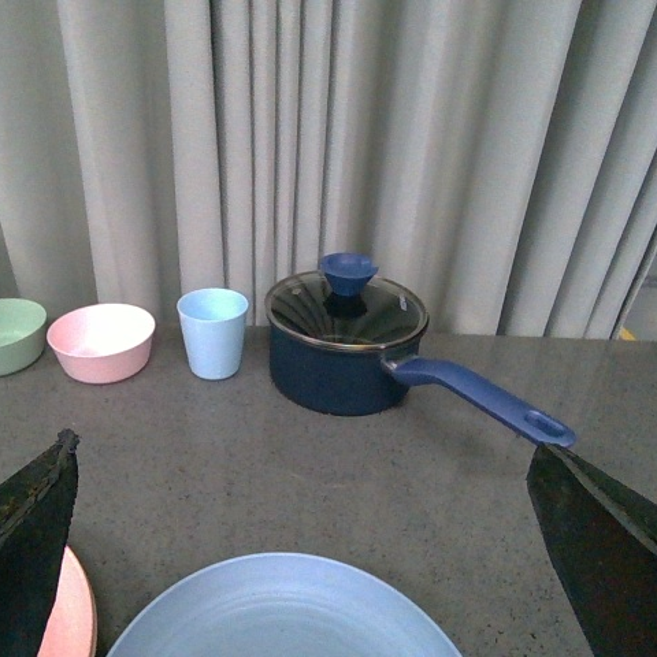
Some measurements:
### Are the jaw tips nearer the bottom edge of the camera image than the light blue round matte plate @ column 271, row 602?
No.

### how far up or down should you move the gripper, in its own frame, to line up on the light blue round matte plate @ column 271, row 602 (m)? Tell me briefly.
Shift 0.26 m down.

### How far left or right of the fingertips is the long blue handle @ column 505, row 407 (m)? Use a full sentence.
The arm's lateral step to align the jaws with the long blue handle @ column 505, row 407 is 0.19 m to the right.

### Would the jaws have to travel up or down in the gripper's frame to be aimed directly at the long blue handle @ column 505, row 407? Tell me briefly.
Shift down.

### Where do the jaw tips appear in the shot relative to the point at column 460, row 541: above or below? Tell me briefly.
The jaw tips appear above the point at column 460, row 541 in the shot.

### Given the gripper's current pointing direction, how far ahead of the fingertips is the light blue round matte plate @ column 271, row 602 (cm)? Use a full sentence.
Projected onto the approach axis, the distance from the fingertips to the light blue round matte plate @ column 271, row 602 comes to 15 cm.

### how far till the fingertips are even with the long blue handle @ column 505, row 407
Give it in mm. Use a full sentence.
Only counting the approach direction, the long blue handle @ column 505, row 407 is forward of the fingertip plane by 262 mm.

